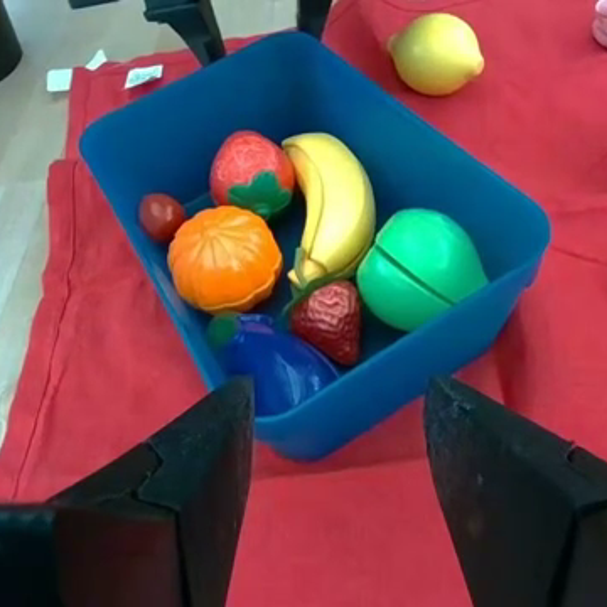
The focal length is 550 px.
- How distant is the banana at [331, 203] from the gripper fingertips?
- 158 mm
